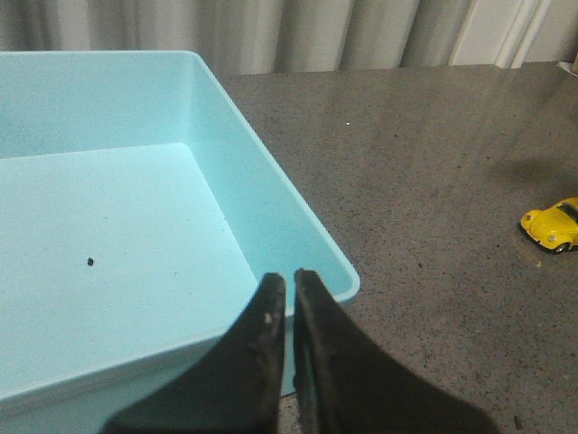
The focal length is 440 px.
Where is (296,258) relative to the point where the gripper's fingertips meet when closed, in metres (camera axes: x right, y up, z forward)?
(0.005, -0.004, 0.160)

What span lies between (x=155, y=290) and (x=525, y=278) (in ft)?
1.071

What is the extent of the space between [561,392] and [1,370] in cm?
36.9

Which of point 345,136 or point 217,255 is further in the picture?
point 345,136

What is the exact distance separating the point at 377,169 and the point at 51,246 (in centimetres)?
33.8

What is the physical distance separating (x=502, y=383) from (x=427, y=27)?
0.677m

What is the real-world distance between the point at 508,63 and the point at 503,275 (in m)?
0.644

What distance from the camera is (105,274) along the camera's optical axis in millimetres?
322

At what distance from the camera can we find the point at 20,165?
395mm

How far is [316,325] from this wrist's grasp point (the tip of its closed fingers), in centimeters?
3.4

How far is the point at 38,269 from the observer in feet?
1.035

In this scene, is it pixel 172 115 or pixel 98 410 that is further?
pixel 172 115

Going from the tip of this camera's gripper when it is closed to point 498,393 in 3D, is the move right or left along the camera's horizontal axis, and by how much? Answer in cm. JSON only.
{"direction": "right", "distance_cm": 14.5}

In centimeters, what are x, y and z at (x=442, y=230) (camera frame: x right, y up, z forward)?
(15.4, -3.1, 44.7)

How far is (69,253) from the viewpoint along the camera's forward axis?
13.02 inches

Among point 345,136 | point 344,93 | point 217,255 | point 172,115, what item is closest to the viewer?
point 217,255

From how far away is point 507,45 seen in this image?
2.868 feet

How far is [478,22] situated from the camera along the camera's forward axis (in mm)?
815

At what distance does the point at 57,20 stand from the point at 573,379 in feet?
2.087

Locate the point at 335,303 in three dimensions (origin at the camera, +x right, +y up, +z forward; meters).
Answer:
(0.010, -0.022, 0.093)

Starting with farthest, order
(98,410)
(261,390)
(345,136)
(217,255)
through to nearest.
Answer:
(345,136), (217,255), (98,410), (261,390)

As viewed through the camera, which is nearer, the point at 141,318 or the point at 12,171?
the point at 141,318

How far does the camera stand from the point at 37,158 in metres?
0.407

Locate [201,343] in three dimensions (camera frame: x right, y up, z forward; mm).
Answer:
(-37, -61, 188)

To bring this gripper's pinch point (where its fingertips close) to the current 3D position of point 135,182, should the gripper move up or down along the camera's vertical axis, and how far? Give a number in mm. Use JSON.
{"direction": "up", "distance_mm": 48}

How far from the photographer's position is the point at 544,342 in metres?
0.357

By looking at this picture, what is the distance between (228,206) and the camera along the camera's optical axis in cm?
37.5
